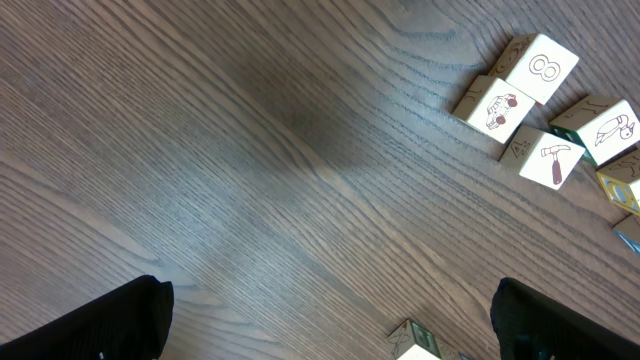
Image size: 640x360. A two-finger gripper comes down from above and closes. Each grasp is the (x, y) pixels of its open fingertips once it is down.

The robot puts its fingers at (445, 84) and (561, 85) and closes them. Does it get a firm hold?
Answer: Yes

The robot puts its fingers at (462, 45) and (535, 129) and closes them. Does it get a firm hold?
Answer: No

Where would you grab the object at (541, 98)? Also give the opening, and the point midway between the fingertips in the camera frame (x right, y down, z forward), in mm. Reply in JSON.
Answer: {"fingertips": [[467, 139], [538, 29]], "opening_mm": 78, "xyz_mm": [118, -62, 213]}

